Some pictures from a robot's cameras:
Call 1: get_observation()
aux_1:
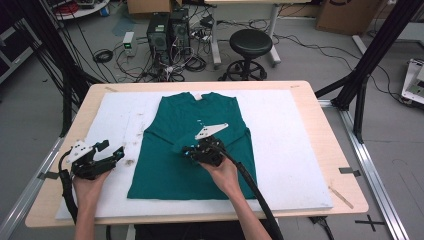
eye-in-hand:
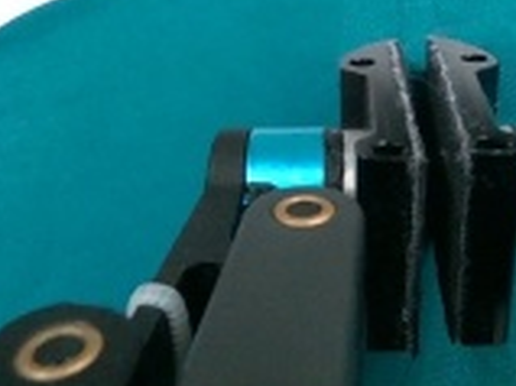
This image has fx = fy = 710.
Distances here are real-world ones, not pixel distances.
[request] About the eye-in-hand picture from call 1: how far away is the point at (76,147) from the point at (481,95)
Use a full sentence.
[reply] The straight-line distance between the point at (481,95) and the point at (76,147) is 5.5 inches.
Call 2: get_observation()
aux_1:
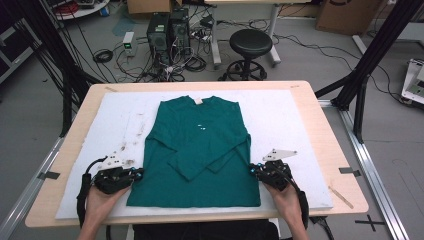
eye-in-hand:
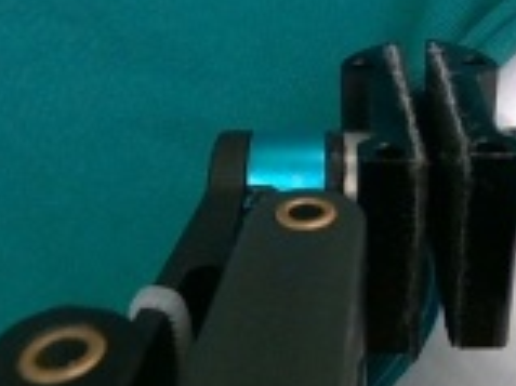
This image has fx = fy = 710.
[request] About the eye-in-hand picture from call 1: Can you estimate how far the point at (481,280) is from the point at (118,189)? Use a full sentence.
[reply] The vector from the point at (118,189) to the point at (481,280) has a length of 4.9 inches.
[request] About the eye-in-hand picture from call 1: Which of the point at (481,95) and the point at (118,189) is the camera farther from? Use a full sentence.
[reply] Measured from the camera, the farther of the point at (481,95) and the point at (118,189) is the point at (118,189).
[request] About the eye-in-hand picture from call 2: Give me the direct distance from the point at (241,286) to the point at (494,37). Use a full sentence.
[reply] distance from the point at (241,286) to the point at (494,37) is roughly 2.7 inches
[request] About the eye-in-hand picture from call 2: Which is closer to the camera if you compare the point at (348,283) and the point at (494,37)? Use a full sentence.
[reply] Measured from the camera, the closer of the point at (348,283) and the point at (494,37) is the point at (348,283).
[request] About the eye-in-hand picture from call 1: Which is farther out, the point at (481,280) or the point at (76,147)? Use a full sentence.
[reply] Out of the point at (481,280) and the point at (76,147), the one further from the camera is the point at (76,147).
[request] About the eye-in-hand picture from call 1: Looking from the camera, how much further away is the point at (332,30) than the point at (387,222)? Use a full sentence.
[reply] Seen from the camera, the point at (332,30) lies further off than the point at (387,222) by about 4.6 inches.
